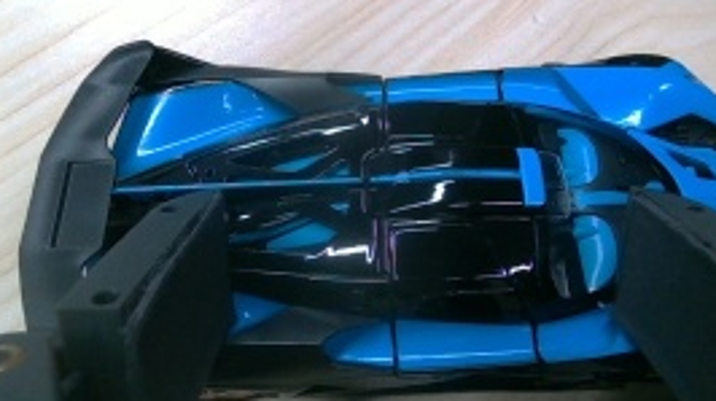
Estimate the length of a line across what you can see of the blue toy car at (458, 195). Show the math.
True size ≈ 5.9 cm
Edge pixels: (457, 374), (460, 73)
Apparent size = sqrt((460 - 457)^2 + (374 - 73)^2) = 301 px
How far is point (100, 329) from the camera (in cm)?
6.2
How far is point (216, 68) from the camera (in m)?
0.103
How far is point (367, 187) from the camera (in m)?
0.094
